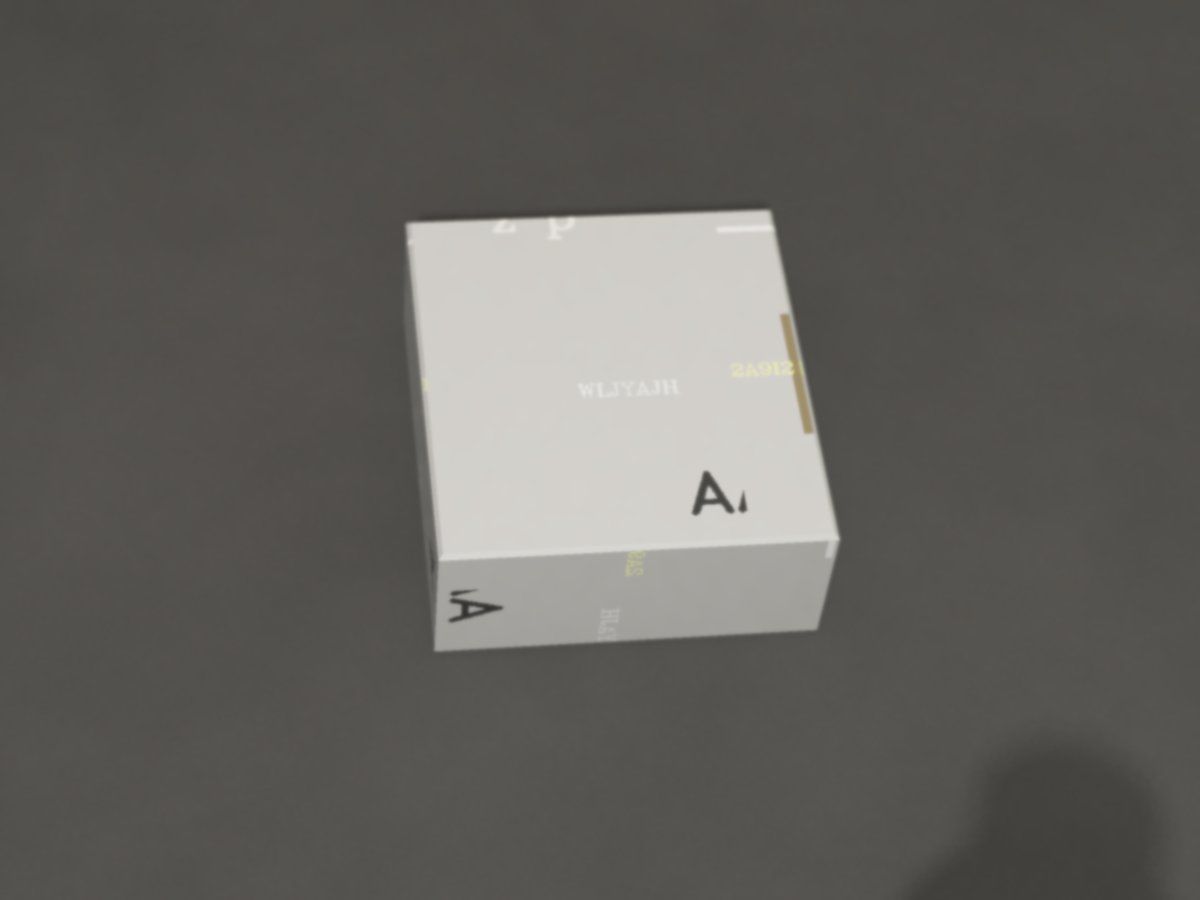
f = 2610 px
(1) In this picture, how far from the camera is the box at (x=612, y=431) in millimetres?
Solution: 463
(2) In this picture, how far from the camera is the point at (x=66, y=750) in millimetres?
Solution: 449
(3) How far is the box at (x=612, y=431) away from the point at (x=754, y=438) in millimetres?
Solution: 25
(4) What is the distance between the camera and the point at (x=621, y=517) in millimetres?
Solution: 452
(5) How far is it from the point at (x=622, y=594) over to the point at (x=215, y=697) in millimetres?
Solution: 74
(6) Taking 1000 mm as the threshold, is the point at (x=821, y=528) beyond it from the camera?
Solution: no
